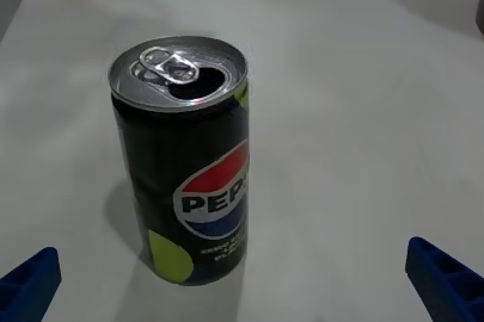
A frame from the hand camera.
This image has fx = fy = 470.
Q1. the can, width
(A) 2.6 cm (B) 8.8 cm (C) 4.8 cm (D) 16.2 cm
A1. C

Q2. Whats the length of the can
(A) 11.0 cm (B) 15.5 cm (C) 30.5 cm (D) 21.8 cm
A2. A

